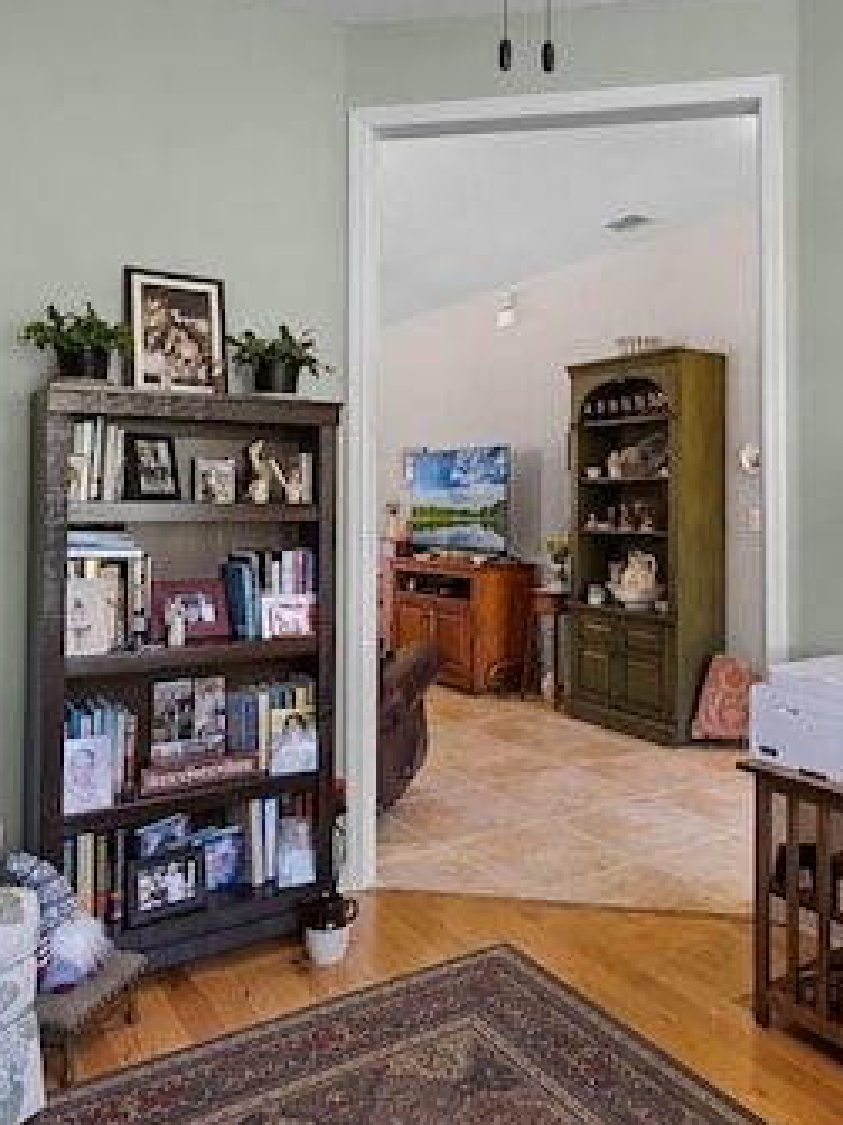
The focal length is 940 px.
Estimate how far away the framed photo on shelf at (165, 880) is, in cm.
267.4
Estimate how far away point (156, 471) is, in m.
2.801
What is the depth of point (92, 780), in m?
2.514
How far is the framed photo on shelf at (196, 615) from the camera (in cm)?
285.0
